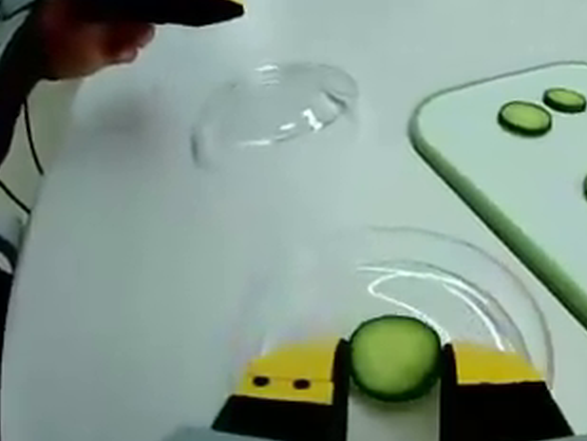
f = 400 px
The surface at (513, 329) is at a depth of 12.6 cm.
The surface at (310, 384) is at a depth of 9.2 cm.
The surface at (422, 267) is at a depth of 15.6 cm.
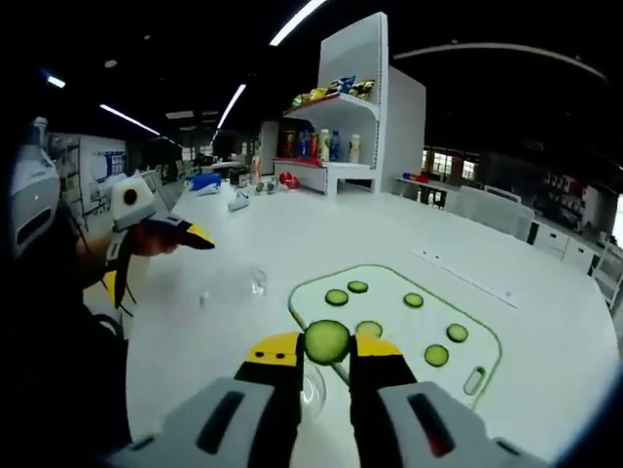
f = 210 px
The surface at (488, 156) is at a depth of 362.3 cm.
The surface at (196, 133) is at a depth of 511.3 cm.
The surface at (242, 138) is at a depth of 554.1 cm.
